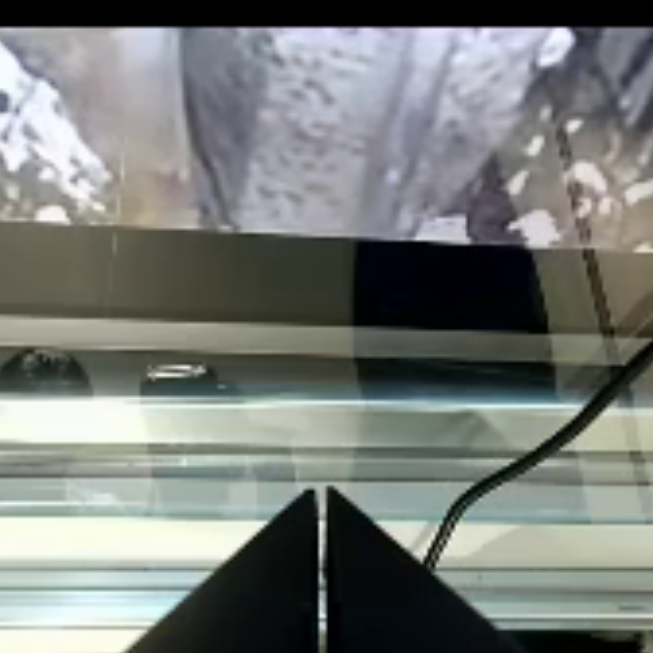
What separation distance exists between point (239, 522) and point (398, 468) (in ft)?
0.379

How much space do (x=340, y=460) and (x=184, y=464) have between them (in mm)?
105

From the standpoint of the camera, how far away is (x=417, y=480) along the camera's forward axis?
602mm

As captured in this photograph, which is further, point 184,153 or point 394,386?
point 394,386

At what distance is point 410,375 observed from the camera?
24.23 inches

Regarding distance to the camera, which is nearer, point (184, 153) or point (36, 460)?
point (184, 153)

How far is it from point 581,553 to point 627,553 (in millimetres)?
32

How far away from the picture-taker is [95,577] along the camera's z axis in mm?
588

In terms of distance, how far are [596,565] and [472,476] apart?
4.87 inches

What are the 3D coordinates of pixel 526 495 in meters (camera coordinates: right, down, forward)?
(0.137, 0.116, 0.611)

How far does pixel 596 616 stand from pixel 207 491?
308 mm

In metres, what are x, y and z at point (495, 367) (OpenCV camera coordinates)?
(0.118, 0.029, 0.628)

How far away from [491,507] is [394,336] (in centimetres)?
13.3

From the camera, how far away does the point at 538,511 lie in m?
0.614

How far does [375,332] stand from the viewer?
0.617 meters

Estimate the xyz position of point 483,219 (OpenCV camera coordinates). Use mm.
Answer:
(44, -30, 254)

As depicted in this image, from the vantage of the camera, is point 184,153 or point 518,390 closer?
point 184,153

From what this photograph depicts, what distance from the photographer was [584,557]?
2.091 ft

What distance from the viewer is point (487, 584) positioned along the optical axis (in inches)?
25.26

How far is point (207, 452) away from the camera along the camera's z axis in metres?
0.583

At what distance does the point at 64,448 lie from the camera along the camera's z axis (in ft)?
1.847
